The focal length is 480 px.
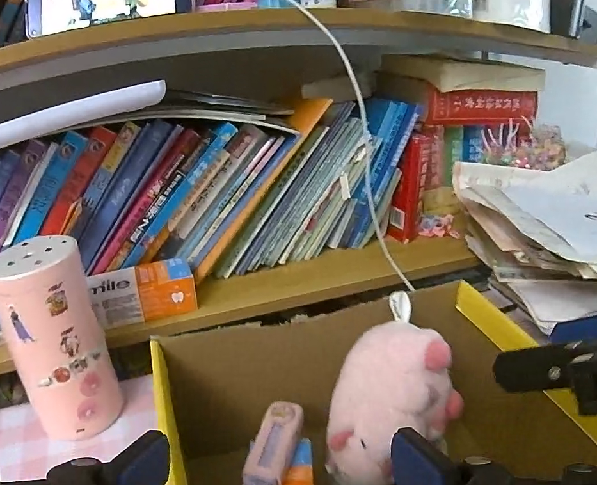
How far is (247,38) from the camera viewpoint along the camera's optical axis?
502 millimetres

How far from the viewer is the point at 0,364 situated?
0.409 metres

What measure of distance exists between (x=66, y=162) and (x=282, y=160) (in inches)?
8.94

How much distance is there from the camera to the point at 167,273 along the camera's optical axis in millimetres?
481

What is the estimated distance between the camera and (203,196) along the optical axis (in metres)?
0.511

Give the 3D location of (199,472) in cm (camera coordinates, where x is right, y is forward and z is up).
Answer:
(-7.7, 33.4, -17.6)

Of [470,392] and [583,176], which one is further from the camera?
[583,176]

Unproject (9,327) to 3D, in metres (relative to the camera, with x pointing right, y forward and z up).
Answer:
(-0.224, 0.318, -0.058)

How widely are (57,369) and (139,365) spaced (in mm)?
144

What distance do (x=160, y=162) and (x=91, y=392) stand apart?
24.3 cm

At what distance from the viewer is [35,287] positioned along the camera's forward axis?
0.312 m

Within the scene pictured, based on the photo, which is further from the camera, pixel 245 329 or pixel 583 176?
pixel 583 176

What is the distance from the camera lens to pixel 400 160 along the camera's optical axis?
0.603m

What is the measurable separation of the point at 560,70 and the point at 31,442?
827 mm

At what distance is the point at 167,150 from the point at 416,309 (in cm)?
29.7

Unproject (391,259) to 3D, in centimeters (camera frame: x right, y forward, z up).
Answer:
(11.6, 58.6, -1.9)

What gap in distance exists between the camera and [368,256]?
59.6 centimetres

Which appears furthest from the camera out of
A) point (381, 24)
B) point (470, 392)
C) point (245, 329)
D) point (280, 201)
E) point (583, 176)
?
point (583, 176)

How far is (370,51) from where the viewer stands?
0.654 metres

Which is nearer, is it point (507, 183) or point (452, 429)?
point (452, 429)

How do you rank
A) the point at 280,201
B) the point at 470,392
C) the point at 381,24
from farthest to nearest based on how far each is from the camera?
the point at 280,201
the point at 381,24
the point at 470,392

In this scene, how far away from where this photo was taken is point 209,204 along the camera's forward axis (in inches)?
20.37

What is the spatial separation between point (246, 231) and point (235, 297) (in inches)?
3.10
